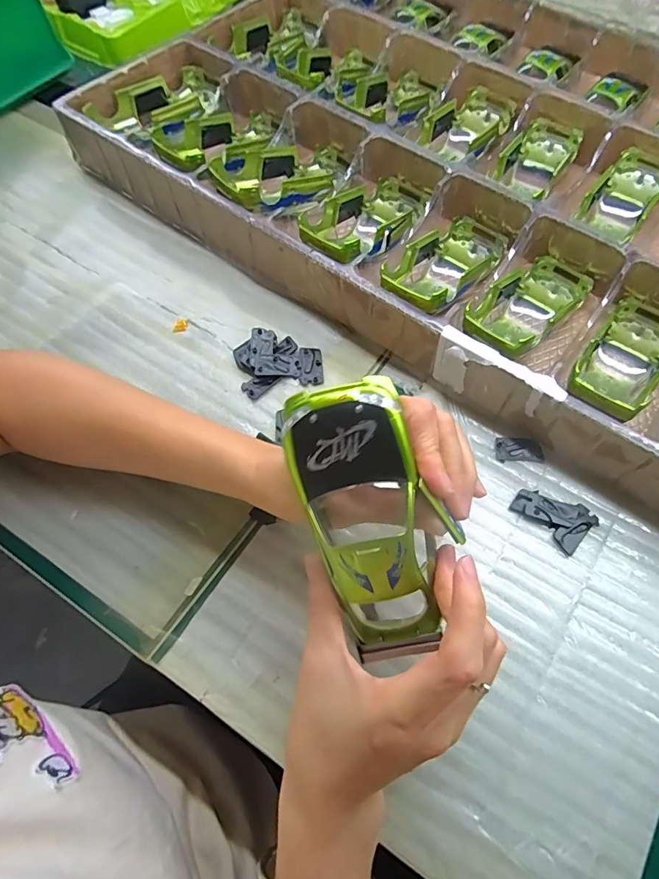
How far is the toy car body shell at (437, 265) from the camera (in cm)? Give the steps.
Edge pixels: (399, 297), (486, 227)
Real size ≈ 9.0 cm
Apparent size = sqrt((486 - 399)^2 + (297 - 227)^2) = 112 px
Focal length ≈ 440 px
Distance = focal length * real size / apparent size = 440 * 9.0 / 112 = 35.4 cm
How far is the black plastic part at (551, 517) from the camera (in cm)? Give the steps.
Edge pixels: (521, 489), (583, 540)
Real size ≈ 5.4 cm
Apparent size = sqrt((583 - 521)^2 + (540 - 489)^2) = 80 px
Distance = focal length * real size / apparent size = 440 * 5.4 / 80 = 29.7 cm
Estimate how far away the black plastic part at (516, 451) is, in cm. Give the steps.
Edge pixels: (494, 450), (543, 451)
Real size ≈ 3.5 cm
Apparent size = sqrt((543 - 494)^2 + (451 - 450)^2) = 49 px
Distance = focal length * real size / apparent size = 440 * 3.5 / 49 = 31.4 cm
